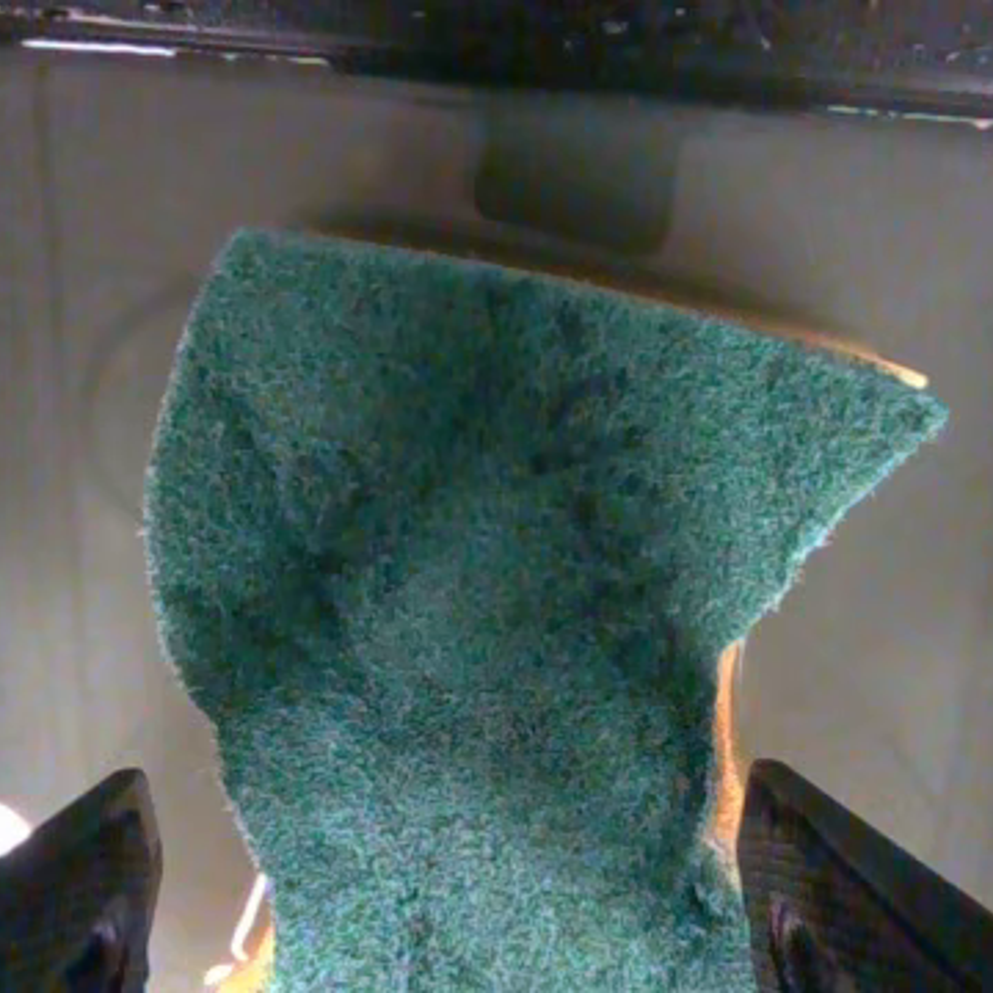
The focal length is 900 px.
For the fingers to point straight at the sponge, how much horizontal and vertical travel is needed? Right by 0.5 cm, up by 3.8 cm
